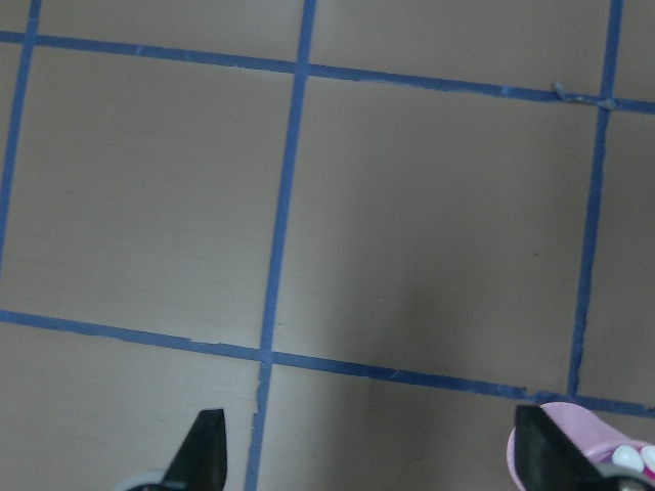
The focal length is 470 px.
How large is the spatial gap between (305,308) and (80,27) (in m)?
0.31

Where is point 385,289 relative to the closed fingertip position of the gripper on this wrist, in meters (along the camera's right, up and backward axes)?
(0.032, 0.023, -0.222)

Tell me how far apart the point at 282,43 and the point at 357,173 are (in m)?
0.13

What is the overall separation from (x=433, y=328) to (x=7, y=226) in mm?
369

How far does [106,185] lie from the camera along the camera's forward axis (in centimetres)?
40.1

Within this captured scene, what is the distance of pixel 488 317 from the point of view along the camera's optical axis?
1.236 feet

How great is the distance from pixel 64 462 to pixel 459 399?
0.33 metres

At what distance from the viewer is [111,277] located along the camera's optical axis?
397 millimetres

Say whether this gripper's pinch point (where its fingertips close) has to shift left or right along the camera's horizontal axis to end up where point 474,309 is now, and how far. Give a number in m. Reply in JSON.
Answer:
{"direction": "right", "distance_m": 0.102}

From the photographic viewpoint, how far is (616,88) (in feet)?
1.24

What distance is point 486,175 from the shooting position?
38.2 cm

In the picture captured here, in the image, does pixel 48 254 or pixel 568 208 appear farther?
pixel 48 254

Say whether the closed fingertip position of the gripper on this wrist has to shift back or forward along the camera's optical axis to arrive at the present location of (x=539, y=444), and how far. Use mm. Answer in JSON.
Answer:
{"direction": "back", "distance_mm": 32}

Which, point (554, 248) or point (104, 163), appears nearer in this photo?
point (554, 248)

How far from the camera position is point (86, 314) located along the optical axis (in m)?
0.40

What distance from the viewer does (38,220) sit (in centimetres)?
40.3

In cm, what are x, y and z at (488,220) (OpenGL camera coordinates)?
(12.7, 2.2, -38.0)

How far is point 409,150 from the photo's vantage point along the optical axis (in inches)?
15.22

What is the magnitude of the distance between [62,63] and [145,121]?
3.59 inches

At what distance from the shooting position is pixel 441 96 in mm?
387

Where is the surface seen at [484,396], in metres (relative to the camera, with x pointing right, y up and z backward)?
(0.122, -0.118, -0.374)

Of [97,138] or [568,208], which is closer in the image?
[568,208]

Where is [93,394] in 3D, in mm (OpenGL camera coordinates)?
(-196, -122, -394)

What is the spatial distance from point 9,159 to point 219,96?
0.19 m

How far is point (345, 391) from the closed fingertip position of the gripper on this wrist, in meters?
0.23
